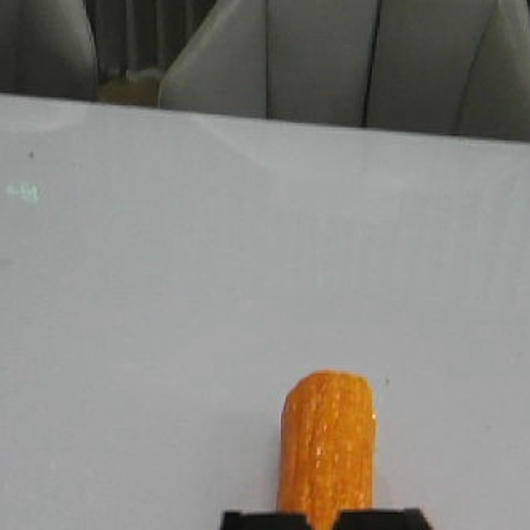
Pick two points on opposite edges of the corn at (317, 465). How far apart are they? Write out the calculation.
True size ≈ 4.0 cm
Endpoints: (280, 463), (374, 468)
Size in the image = √((374 - 280)² + (468 - 463)²) = 94 px
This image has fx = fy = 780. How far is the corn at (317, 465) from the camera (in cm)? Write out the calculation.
Depth = focal length × true size / size in the image = 780 × 4.0 / 94 = 33.2 cm
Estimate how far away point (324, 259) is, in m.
0.583
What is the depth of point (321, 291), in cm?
53.8
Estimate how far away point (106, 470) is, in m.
0.369
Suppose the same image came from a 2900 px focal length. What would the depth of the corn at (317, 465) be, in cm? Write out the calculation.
Depth = focal length × true size / size in the image = 2900 × 4.0 / 94 = 123.4 cm
